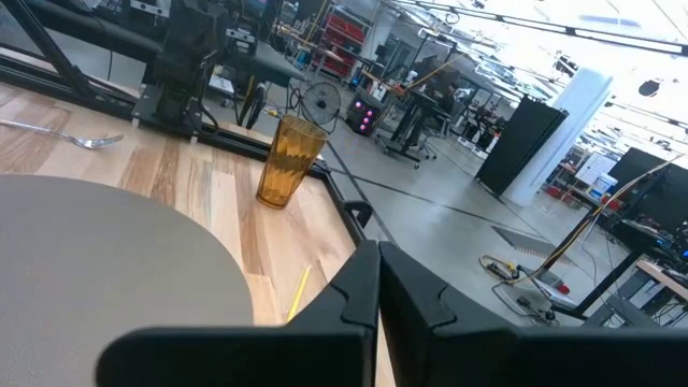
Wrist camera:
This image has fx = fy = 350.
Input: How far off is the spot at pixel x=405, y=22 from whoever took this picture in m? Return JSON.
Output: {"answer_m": 5.2}
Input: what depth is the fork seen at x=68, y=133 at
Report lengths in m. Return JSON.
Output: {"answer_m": 0.5}
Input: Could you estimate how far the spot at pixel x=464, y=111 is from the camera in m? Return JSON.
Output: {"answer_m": 5.6}
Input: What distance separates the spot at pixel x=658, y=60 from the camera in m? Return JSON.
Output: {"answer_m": 4.6}
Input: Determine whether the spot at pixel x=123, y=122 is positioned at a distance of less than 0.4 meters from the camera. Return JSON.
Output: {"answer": false}
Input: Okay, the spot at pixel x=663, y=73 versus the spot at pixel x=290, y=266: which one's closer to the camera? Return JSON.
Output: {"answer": "spot at pixel x=290, y=266"}
